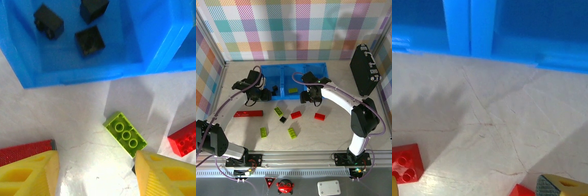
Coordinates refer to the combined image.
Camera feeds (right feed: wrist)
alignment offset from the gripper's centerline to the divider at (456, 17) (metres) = left: 0.005; up: 0.070
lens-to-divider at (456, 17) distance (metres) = 0.094
